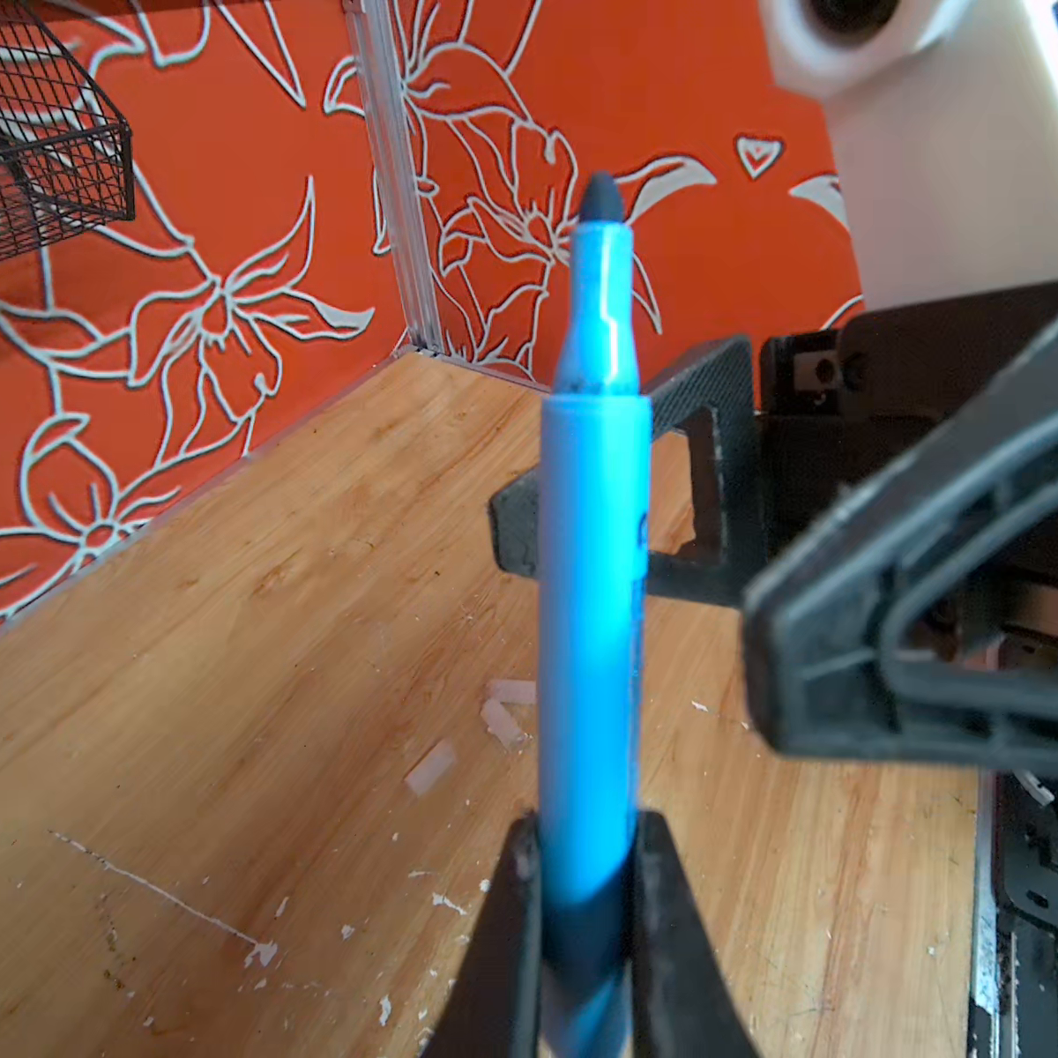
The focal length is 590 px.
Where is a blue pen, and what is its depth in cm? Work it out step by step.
Location: (595, 413)
Opposite edges: (540, 614), (642, 617)
Span in the image = sqrt((642 - 540)^2 + (617 - 614)^2) = 102 px
Physical span: about 1.3 cm
Distance = focal length * physical span / span in the image = 590 * 1.3 / 102 = 7.5 cm
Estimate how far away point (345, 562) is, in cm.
53.9
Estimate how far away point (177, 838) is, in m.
0.374
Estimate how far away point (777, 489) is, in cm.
15.3
